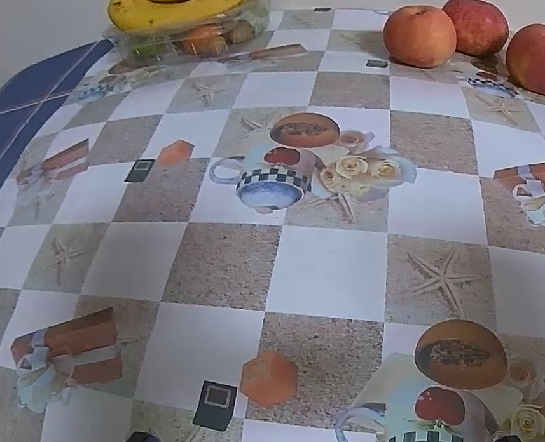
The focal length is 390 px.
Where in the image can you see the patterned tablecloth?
(315, 268)

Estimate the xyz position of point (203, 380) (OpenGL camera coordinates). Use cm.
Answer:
(-3.9, -8.3, -19.5)

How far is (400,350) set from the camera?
0.188 m

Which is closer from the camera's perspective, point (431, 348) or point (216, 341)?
point (431, 348)

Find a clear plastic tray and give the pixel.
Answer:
[163,43]

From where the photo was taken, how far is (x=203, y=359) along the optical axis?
20.2 centimetres

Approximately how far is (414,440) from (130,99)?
0.399m

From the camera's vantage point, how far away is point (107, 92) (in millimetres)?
417

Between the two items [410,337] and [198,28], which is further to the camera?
[198,28]

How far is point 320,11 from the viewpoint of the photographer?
0.469 meters

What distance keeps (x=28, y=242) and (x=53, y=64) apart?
423 mm

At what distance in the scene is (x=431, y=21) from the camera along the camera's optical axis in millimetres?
318

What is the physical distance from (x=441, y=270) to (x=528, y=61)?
25.8 centimetres

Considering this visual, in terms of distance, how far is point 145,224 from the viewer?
27.3cm

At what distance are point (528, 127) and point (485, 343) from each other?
20.7cm

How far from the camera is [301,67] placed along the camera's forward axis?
1.206 ft

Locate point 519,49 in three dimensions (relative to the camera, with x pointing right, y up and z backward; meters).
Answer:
(0.230, 0.190, -0.307)

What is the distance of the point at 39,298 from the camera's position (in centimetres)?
25.1

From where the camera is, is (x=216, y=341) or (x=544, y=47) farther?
(x=544, y=47)
